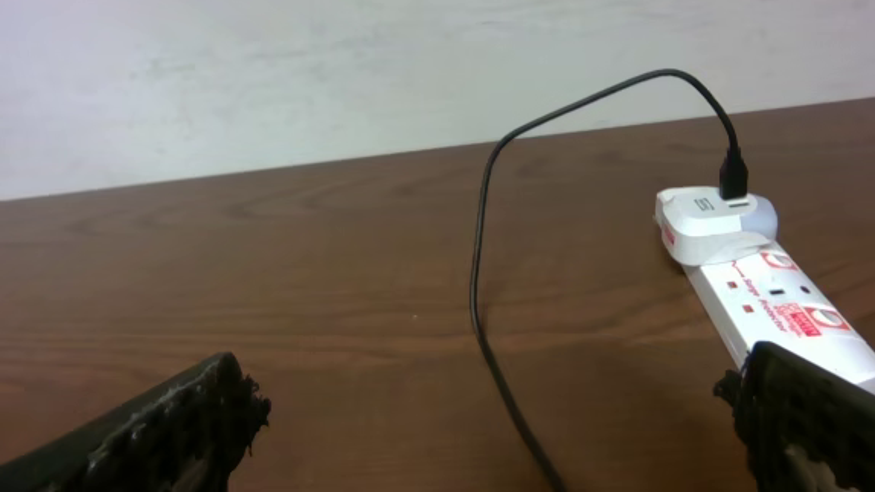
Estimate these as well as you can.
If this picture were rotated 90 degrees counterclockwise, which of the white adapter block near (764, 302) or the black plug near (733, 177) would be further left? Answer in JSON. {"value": "the black plug"}
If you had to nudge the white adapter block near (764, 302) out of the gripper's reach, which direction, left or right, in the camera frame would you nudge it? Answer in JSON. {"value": "right"}
